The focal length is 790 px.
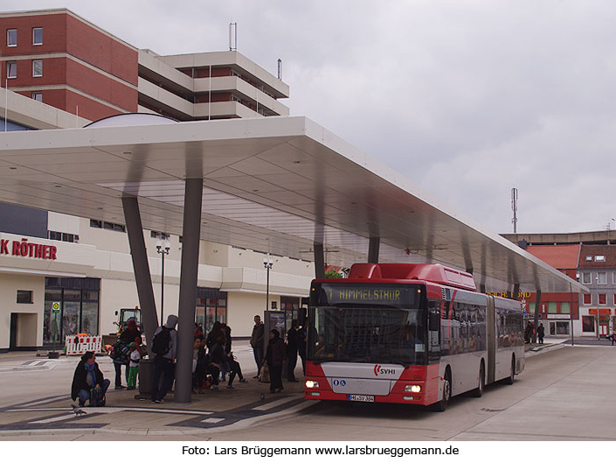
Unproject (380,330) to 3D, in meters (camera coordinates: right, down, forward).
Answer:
(1.38, 1.88, 15.10)

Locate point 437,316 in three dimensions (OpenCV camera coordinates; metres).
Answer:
(2.54, 1.66, 15.55)

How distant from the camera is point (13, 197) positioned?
19.8 metres

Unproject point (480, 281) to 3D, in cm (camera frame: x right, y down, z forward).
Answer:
(1187, 343, 5461)

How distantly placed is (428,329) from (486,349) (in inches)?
240

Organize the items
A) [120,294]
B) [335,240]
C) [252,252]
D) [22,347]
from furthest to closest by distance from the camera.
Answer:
[252,252], [120,294], [22,347], [335,240]

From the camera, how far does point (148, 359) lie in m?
17.9

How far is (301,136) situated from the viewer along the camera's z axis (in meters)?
12.7

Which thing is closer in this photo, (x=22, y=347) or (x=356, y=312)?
(x=356, y=312)

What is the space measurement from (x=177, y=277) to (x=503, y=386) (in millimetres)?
34639

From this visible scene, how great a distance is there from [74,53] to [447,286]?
45.1 meters

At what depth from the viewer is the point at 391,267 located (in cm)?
1664

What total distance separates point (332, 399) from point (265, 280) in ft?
159

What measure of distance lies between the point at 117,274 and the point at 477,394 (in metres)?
31.9

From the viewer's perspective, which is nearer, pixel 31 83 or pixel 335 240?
pixel 335 240

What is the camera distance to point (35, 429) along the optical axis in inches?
480

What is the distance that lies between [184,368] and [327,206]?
6.65 metres

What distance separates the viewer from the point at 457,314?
1773 cm

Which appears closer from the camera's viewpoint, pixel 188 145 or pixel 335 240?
pixel 188 145

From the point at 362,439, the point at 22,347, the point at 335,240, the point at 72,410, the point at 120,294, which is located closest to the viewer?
the point at 362,439

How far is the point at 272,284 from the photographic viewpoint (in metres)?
64.6

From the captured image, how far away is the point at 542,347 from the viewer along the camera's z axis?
181 feet

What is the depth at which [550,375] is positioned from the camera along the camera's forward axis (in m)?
28.0
